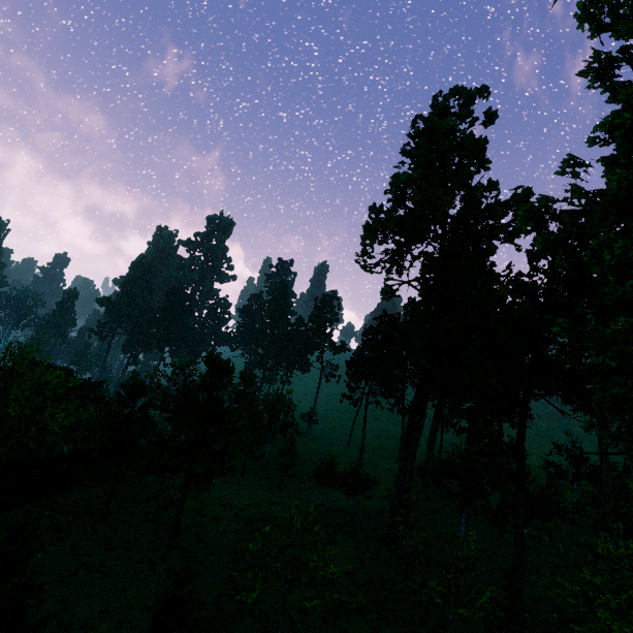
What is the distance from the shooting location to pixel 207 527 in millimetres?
24373

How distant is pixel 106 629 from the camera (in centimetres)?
1271

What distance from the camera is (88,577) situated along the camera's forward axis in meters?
15.5

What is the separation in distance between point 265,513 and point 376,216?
32.7 metres

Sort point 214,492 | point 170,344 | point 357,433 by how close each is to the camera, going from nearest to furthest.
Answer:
1. point 214,492
2. point 357,433
3. point 170,344

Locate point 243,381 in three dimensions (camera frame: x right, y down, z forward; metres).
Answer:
(-12.72, 11.28, 57.12)

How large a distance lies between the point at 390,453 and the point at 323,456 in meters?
19.5

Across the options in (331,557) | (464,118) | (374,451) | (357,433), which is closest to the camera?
(331,557)

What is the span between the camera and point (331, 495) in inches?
1574

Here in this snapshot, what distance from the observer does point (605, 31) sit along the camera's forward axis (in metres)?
11.9

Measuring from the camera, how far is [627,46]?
11288 millimetres

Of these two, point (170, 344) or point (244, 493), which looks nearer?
point (244, 493)

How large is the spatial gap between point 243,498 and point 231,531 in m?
9.32

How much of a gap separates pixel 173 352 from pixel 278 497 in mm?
51784

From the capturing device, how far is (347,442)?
64188 mm

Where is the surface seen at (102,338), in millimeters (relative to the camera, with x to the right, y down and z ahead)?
(-51700, 5216, 79330)

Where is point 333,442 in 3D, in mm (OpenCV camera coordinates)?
(3199, 24318, 63628)

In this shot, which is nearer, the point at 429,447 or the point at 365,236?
the point at 365,236

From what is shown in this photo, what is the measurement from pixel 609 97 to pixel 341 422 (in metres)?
73.6

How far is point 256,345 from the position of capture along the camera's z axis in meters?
74.1

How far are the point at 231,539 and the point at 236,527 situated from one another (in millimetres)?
4604

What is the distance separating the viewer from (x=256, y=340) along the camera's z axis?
7499 cm

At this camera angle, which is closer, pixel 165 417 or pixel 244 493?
pixel 165 417
